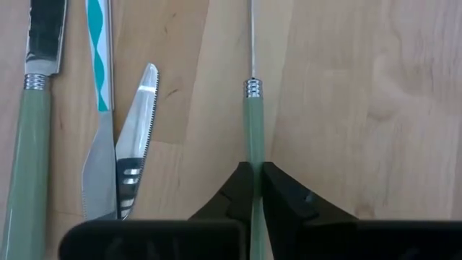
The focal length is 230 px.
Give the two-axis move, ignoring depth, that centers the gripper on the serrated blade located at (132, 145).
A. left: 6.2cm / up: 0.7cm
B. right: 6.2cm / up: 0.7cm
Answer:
A
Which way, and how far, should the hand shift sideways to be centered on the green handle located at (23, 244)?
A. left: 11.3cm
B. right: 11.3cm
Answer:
A
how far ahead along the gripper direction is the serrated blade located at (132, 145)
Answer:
1.3cm
